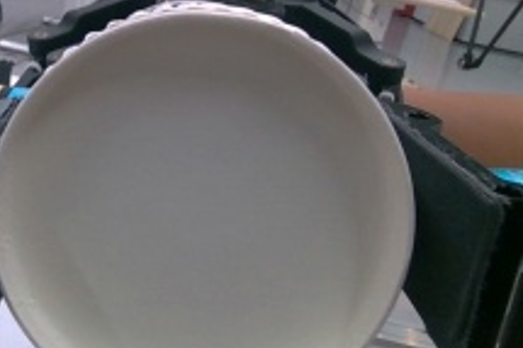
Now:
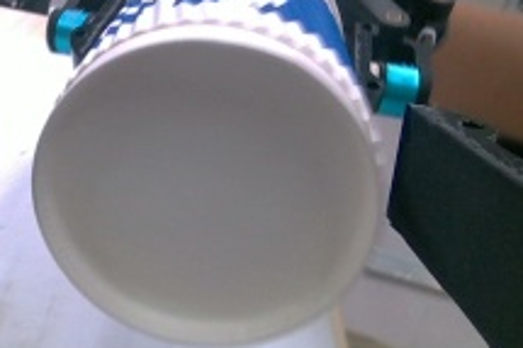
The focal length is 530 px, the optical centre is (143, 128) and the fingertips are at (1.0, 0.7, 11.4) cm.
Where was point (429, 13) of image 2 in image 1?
[383, 78]
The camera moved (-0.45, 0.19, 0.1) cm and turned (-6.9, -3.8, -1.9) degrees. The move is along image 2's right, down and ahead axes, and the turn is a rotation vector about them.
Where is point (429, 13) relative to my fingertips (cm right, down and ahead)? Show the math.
In image 1: (383, 78)
Lens distortion: small
With the camera's turn undone = (383, 78) rotated by (6.9, 3.8, 1.9) degrees = (434, 19)
Parallax in y = 19 - 13 = 6 px, too small to triangulate
Depth by eye ~ 16.8 cm
Right of the camera = (x - centre x) * depth / focal length = (429 - 143) * 16.8 / 530 = 9.1 cm
Down from the camera = (y - centre y) * depth / focal length = (13 - 128) * 16.8 / 530 = -3.6 cm
Offset = (right, down, depth) - fingertips = (9.1, -3.6, 16.8) - (1.0, 0.7, 11.4) = (8.1, -4.3, 5.4) cm
Between the fingers? no
